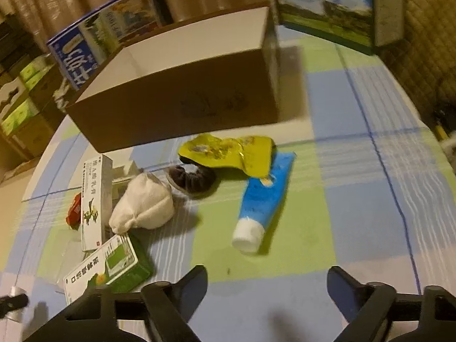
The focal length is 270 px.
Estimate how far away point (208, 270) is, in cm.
26.8
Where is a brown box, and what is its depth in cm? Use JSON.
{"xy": [208, 73], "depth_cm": 30.3}
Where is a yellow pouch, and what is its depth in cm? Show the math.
Position in the image: (248, 154)
Edges: (179, 148), (271, 158)
Size in the image = √((271 - 179)² + (158 - 148)²) = 93 px
Physical size ≈ 11.2 cm
Depth = focal length × physical size / size in the image = 270 × 11.2 / 93 = 32.5 cm
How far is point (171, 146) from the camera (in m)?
0.392
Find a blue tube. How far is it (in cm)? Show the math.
Position in the image: (264, 193)
Edges: (243, 194), (278, 205)
Size in the image = √((278 - 243)² + (205 - 194)²) = 37 px
Physical size ≈ 3.9 cm
Depth = focal length × physical size / size in the image = 270 × 3.9 / 37 = 28.5 cm
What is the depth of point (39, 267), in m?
0.313
